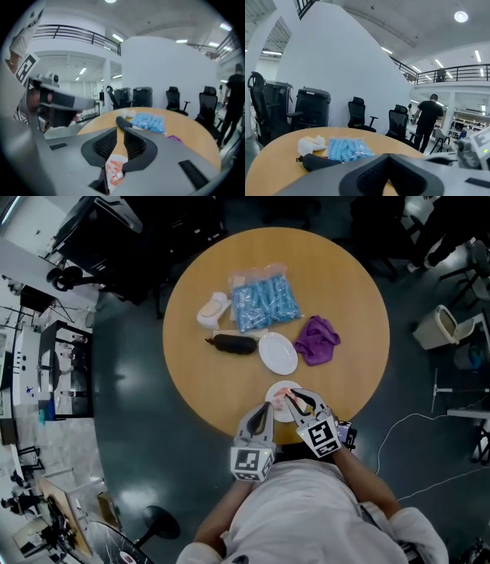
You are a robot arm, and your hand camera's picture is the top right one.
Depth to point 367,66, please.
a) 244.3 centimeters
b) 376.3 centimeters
a
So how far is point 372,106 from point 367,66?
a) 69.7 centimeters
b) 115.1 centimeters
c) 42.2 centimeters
b
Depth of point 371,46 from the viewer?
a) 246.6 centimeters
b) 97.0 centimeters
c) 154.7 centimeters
a
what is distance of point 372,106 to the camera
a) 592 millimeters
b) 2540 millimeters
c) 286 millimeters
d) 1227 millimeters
b
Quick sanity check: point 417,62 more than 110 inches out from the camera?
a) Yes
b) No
a
